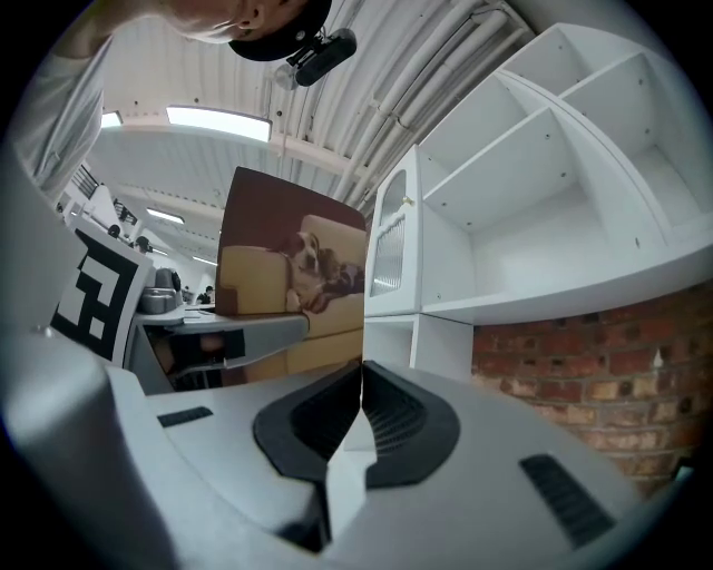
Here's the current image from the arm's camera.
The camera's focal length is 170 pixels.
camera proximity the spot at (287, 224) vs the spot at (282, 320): the spot at (282, 320)
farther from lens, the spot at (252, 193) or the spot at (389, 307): the spot at (389, 307)
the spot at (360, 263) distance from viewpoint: 19.3 cm
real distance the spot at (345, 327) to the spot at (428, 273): 27.8 cm
